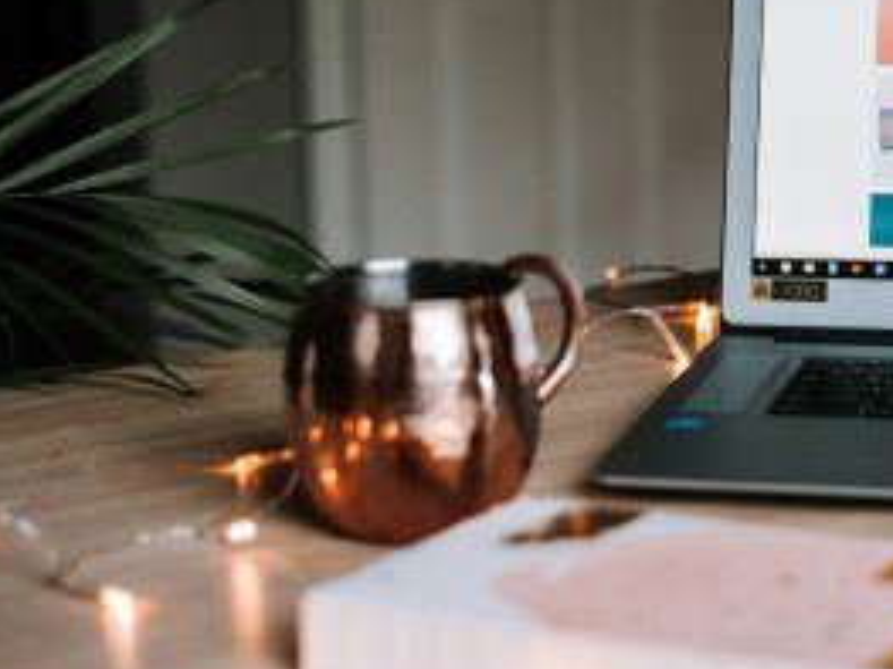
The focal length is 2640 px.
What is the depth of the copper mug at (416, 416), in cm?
110.4
